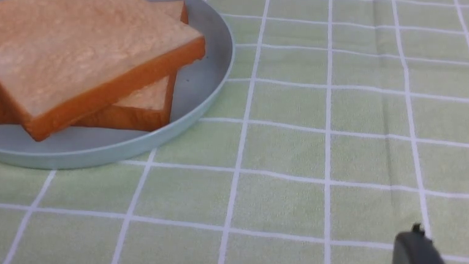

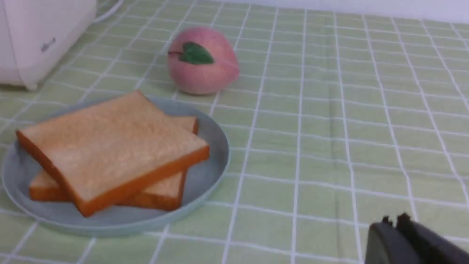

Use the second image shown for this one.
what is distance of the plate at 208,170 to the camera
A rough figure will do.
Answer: About 366 mm from the camera.
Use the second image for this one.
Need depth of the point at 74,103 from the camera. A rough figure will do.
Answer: Depth: 463 mm.
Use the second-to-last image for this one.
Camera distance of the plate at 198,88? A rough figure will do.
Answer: Maybe 336 mm.
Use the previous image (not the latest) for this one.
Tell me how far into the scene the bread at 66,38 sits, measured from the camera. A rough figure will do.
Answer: Maybe 324 mm.
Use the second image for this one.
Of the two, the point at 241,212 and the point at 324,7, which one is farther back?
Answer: I'd go with the point at 324,7.
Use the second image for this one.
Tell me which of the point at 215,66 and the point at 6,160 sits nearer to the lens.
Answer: That would be the point at 6,160.
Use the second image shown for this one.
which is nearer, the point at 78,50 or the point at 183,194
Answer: It's the point at 183,194.
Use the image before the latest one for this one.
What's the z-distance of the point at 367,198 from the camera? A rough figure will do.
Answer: Maybe 279 mm.
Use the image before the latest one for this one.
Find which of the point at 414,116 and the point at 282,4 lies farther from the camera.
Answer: The point at 282,4 lies farther out.
